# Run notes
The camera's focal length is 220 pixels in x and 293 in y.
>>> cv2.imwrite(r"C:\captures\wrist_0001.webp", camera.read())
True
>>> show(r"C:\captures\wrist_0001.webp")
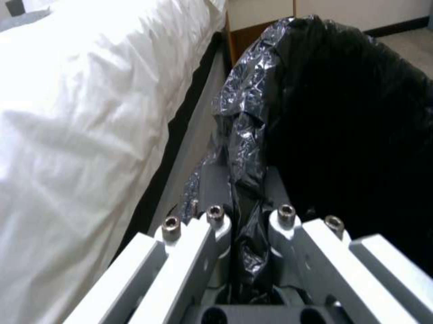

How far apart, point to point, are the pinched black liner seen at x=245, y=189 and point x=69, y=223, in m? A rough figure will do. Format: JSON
{"estimate_m": 0.26}
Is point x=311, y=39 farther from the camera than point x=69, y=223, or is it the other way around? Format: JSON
{"estimate": "point x=69, y=223"}
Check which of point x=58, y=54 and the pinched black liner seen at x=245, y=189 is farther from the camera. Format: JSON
{"estimate": "point x=58, y=54"}
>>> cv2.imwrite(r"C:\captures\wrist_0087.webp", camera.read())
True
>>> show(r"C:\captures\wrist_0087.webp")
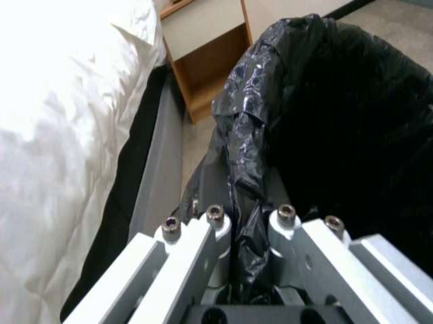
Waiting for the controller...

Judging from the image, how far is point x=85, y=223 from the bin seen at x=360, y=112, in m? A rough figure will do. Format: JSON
{"estimate_m": 0.39}
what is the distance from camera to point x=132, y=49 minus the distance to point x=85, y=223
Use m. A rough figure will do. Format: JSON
{"estimate_m": 0.36}
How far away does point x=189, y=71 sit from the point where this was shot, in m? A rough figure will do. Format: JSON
{"estimate_m": 1.34}
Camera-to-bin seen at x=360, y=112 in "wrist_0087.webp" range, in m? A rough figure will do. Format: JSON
{"estimate_m": 0.18}
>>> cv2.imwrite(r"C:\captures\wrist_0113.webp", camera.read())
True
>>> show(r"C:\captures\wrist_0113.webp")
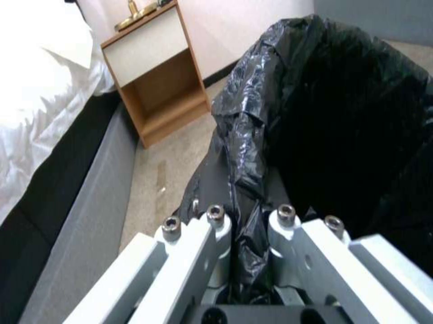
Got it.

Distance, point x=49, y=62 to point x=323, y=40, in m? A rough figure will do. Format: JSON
{"estimate_m": 0.78}
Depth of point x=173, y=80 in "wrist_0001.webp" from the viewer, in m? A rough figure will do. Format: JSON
{"estimate_m": 0.59}
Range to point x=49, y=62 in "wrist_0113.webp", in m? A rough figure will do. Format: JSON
{"estimate_m": 0.65}
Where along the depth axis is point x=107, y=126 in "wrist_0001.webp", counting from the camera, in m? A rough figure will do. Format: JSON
{"estimate_m": 0.35}
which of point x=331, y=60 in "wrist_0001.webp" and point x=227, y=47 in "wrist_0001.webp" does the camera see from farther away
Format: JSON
{"estimate": "point x=227, y=47 in \"wrist_0001.webp\""}
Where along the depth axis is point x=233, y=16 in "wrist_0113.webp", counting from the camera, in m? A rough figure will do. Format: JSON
{"estimate_m": 1.34}
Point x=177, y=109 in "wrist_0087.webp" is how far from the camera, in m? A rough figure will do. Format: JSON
{"estimate_m": 1.16}
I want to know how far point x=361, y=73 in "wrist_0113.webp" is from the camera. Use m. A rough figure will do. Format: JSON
{"estimate_m": 0.16}
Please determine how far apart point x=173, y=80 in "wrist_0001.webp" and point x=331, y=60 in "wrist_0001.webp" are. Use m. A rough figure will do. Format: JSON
{"estimate_m": 0.50}
